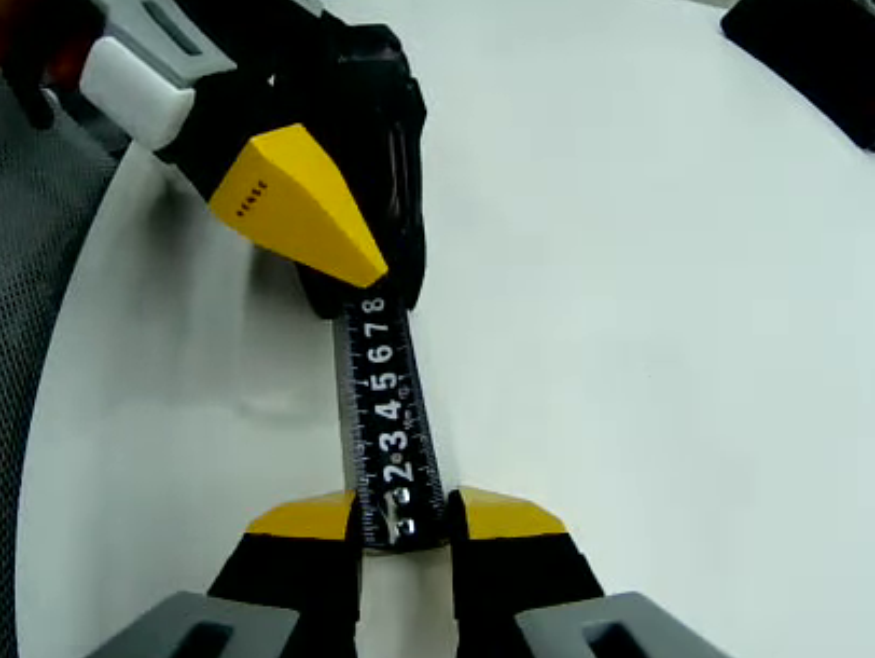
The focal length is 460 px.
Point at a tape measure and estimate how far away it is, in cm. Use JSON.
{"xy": [397, 480], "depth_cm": 11.5}
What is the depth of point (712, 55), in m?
0.32
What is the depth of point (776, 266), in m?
0.17
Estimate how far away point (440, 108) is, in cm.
25.0
